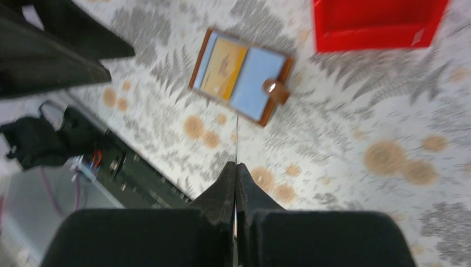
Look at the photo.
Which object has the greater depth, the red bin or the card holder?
card holder
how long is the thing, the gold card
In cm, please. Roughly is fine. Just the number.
9
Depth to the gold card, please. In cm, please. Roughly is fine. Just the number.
37
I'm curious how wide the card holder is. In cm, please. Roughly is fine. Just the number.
10
